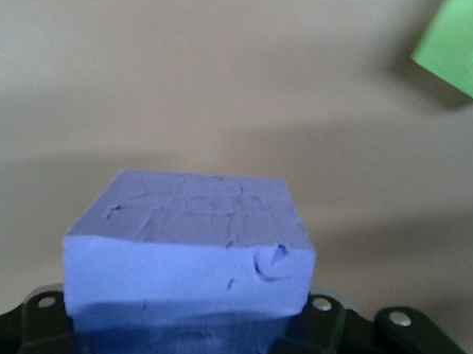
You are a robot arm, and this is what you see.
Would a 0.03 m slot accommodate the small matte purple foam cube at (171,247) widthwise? no
